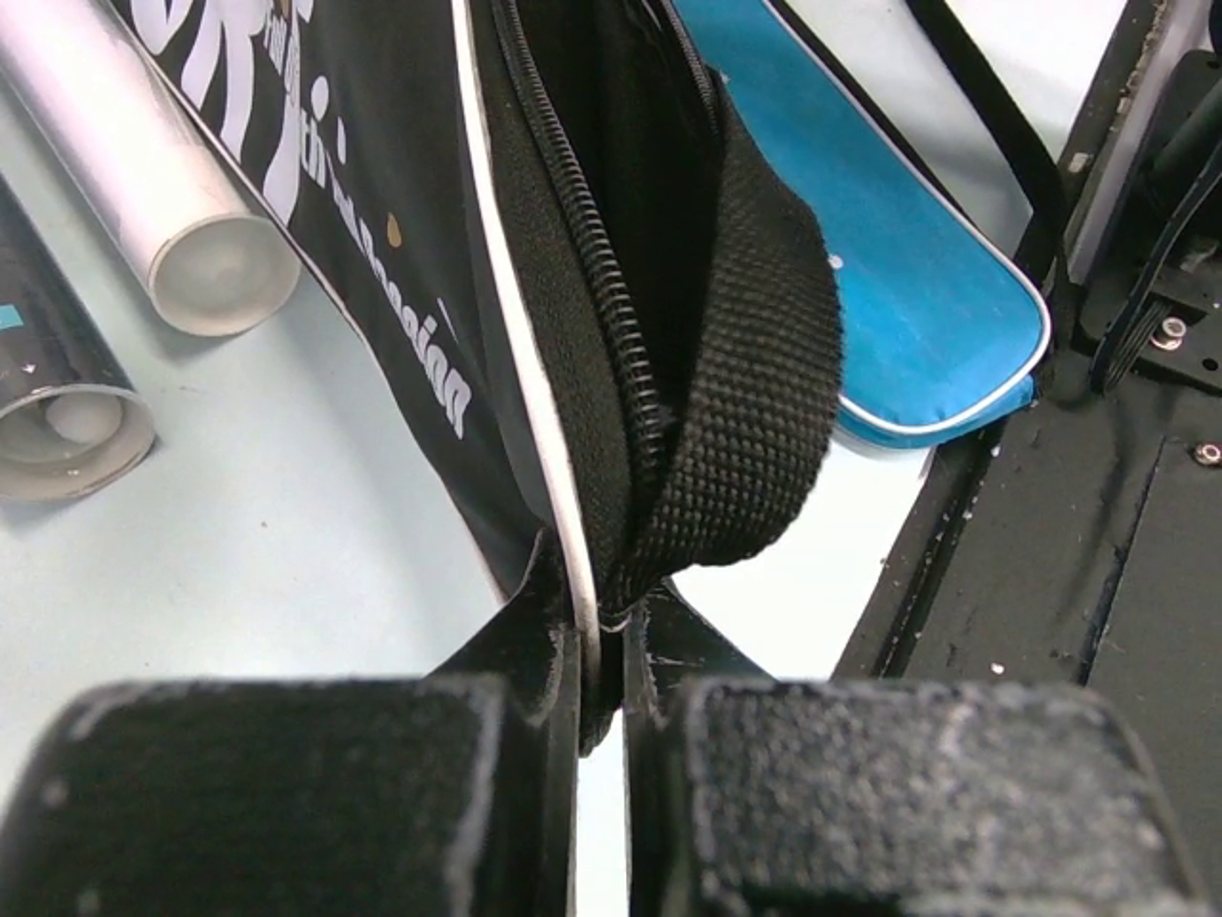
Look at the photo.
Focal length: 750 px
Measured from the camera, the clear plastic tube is 0.327 m away.
